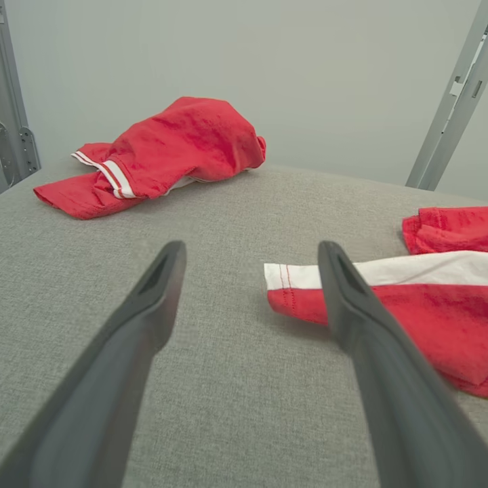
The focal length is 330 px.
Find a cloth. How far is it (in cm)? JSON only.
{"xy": [191, 144], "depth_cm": 37.8}
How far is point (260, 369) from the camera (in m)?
0.209
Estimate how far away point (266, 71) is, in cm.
69.7
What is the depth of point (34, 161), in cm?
85.1
